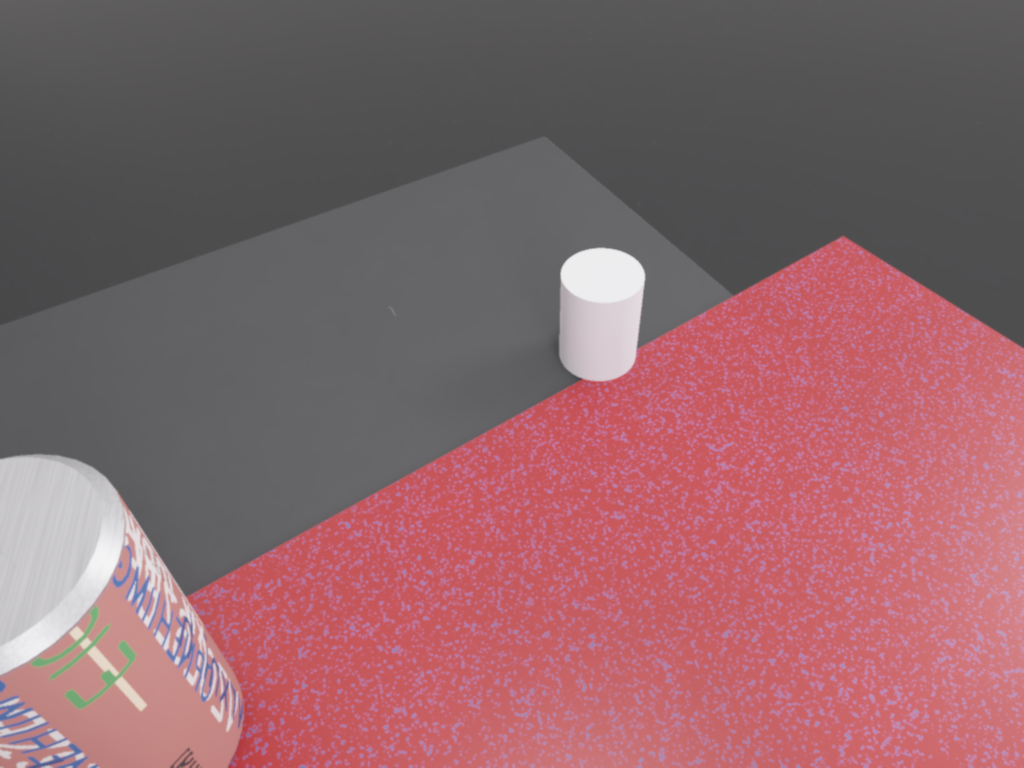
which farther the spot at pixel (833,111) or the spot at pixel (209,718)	the spot at pixel (833,111)
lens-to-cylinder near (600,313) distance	36.8 centimeters
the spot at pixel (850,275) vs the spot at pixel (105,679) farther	the spot at pixel (850,275)
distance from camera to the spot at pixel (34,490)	21.4 centimeters
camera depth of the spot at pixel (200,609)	32.5 centimeters
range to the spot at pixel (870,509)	34.7 centimeters
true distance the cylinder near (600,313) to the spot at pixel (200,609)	20.4 centimeters
